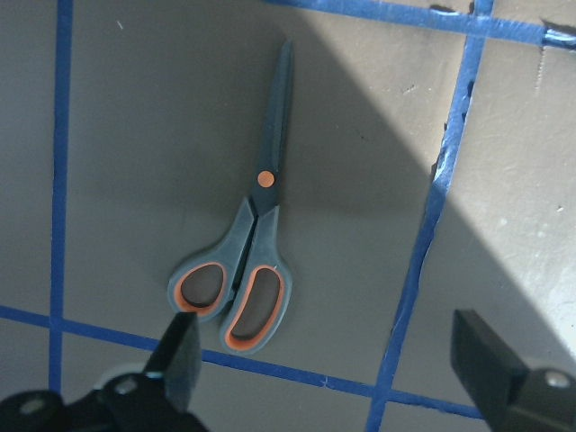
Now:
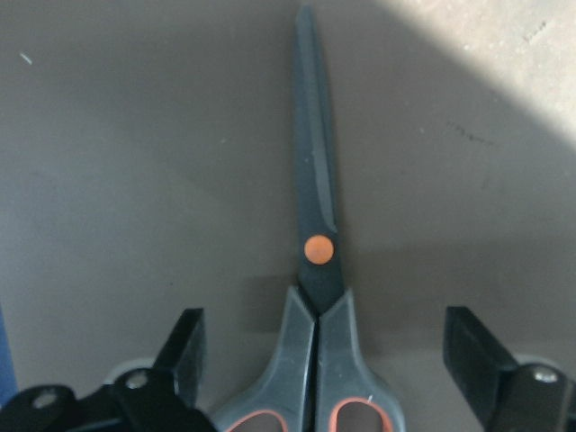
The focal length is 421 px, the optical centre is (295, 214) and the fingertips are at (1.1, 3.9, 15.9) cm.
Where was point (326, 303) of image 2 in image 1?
[263, 210]
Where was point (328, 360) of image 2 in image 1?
[257, 241]
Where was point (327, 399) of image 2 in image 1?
[252, 263]
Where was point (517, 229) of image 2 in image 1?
[375, 193]
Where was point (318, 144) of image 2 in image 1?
[278, 120]
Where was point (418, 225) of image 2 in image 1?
[323, 178]
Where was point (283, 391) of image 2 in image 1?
[228, 254]
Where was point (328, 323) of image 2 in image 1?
[262, 221]
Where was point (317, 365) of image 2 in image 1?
[251, 243]
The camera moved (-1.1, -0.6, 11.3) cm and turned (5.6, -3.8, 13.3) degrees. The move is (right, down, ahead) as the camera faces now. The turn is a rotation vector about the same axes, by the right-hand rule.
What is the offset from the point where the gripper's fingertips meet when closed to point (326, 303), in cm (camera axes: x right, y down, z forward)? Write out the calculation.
In image 1: (263, 210)
Lens distortion: small
Corrected for the turn = (263, 210) rotated by (-5.6, 3.8, -13.3) degrees = (295, 255)
Shift in y = 255 - 303 = -48 px
Pixels from centre = 255 - 214 = 41 px
Depth = (focal length * move down - pixels from centre * move ahead) / shift = (421 * (-0.6) - 41 * 11.3) / (-48) = (-252.6 - 463.3) / (-48) = -715.9 / (-48) = 14.9 cm
Right of the camera = (x - centre x) * depth / focal length = (326 - 295) * 14.9 / 421 = 1.1 cm
Down from the camera = (y - centre y) * depth / focal length = (303 - 214) * 14.9 / 421 = 3.1 cm
From the fingertips = (right, down, depth) - fingertips = (1.1, 3.1, 14.9) - (1.1, 3.9, 15.9) = (0.0, -0.8, -1.0) cm
Between the fingers? yes
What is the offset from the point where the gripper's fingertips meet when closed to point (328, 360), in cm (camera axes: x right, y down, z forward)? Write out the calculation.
In image 1: (257, 241)
Lens distortion: small
Corrected for the turn = (257, 241) rotated by (-5.6, 3.8, -13.3) degrees = (297, 287)
Shift in y = 287 - 360 = -73 px
Pixels from centre = 287 - 214 = 73 px
Depth = (focal length * move down - pixels from centre * move ahead) / shift = (421 * (-0.6) - 73 * 11.3) / (-73) = (-252.6 - 824.9) / (-73) = -1077.5 / (-73) = 14.8 cm
Right of the camera = (x - centre x) * depth / focal length = (328 - 295) * 14.8 / 421 = 1.2 cm
Down from the camera = (y - centre y) * depth / focal length = (360 - 214) * 14.8 / 421 = 5.1 cm
From the fingertips = (right, down, depth) - fingertips = (1.2, 5.1, 14.8) - (1.1, 3.9, 15.9) = (0.1, 1.2, -1.1) cm
Between the fingers? maybe
